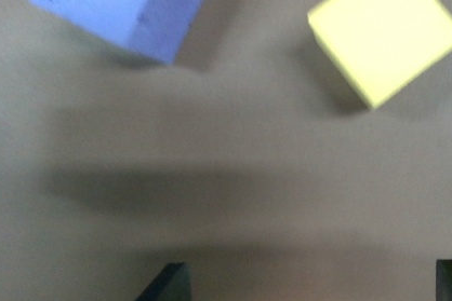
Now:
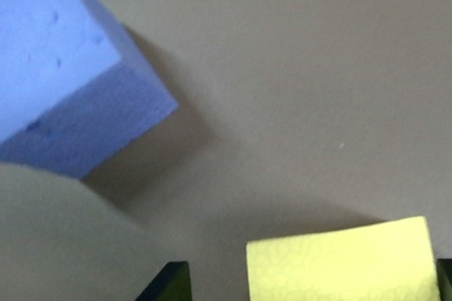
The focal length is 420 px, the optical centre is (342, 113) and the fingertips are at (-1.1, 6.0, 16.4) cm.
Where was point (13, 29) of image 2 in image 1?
out of view
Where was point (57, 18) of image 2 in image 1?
out of view
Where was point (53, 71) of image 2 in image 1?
out of view
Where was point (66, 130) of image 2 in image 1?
[156, 19]
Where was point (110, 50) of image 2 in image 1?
out of view
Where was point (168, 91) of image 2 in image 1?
out of view
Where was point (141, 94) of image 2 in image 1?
out of view
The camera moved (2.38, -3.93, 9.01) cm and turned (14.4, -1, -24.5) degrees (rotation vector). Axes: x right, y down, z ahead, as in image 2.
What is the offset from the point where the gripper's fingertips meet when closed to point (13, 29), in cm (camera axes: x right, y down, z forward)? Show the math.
In image 1: out of view, so can't triangulate
Depth by eye ≈ 15.6 cm
Right of the camera ≈ -12.4 cm
Down from the camera ≈ -3.2 cm
Offset = (right, down, depth) - fingertips = (-12.4, -3.2, 15.6) - (-1.1, 6.0, 16.4) = (-11.3, -9.2, -0.8) cm
Between the fingers? no
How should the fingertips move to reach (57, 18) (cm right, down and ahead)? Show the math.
In image 1: out of view, so can't triangulate
Depth by eye ≈ 15.7 cm
Right of the camera ≈ -10.8 cm
Down from the camera ≈ -3.6 cm
Offset = (right, down, depth) - fingertips = (-10.8, -3.6, 15.7) - (-1.1, 6.0, 16.4) = (-9.7, -9.6, -0.7) cm
Between the fingers? no
